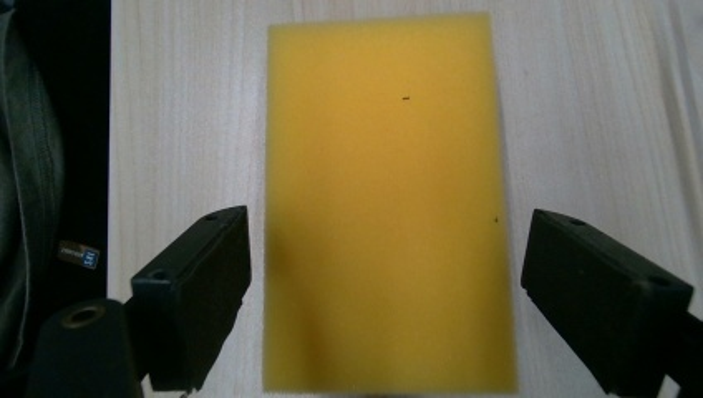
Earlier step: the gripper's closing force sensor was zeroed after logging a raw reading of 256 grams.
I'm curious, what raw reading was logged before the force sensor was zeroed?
The raw reading logged was 256 grams.

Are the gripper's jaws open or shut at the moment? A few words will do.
Open, spread wide apart

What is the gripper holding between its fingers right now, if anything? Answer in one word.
Nothing

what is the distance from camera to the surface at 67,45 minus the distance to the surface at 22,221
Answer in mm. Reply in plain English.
by 37 mm

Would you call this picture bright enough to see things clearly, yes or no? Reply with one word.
Yes

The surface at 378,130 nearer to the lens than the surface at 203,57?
yes

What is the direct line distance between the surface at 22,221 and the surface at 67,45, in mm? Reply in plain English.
It's about 134 mm.

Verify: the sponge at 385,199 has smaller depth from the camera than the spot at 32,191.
yes

